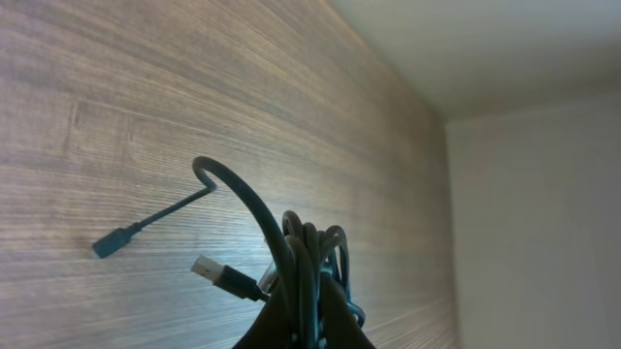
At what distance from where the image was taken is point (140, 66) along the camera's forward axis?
250 millimetres

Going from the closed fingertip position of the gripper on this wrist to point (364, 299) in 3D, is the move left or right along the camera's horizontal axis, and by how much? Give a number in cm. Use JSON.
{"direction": "right", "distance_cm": 8.2}

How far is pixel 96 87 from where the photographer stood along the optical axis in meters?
0.224

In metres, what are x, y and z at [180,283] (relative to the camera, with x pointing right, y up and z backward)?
(-0.107, -0.089, -0.257)

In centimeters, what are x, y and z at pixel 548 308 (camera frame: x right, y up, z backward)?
(57.8, -32.5, -75.8)

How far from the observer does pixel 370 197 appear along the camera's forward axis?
0.531 metres

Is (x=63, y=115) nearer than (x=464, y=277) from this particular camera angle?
Yes

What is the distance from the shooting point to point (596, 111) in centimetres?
76.3

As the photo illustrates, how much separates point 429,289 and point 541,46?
0.545 m

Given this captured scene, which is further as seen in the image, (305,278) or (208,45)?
(208,45)

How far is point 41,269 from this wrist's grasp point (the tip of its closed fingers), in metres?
0.190

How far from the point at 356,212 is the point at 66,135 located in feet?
1.237

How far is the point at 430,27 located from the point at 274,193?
42.6cm

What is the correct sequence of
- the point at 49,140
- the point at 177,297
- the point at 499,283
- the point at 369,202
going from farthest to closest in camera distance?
the point at 499,283, the point at 369,202, the point at 177,297, the point at 49,140

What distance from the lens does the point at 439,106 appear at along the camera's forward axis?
84.9cm

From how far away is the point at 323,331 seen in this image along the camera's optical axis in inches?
2.37

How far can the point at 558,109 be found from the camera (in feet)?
2.646

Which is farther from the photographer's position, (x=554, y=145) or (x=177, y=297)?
(x=554, y=145)

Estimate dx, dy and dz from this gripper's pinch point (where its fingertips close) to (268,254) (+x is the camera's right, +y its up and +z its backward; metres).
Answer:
(-0.045, -0.051, -0.241)

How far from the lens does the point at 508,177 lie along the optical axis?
0.848m

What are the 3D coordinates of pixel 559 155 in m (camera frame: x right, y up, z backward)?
(0.630, 0.050, -0.790)

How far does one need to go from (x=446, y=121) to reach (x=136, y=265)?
0.917m

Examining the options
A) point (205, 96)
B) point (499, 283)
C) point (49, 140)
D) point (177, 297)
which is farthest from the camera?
point (499, 283)

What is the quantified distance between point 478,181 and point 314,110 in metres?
0.668

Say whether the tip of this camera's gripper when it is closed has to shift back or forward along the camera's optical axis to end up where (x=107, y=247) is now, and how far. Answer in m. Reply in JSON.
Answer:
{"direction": "forward", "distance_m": 0.122}

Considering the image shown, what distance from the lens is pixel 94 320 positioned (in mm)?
208

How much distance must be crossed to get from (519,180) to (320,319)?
0.946 metres
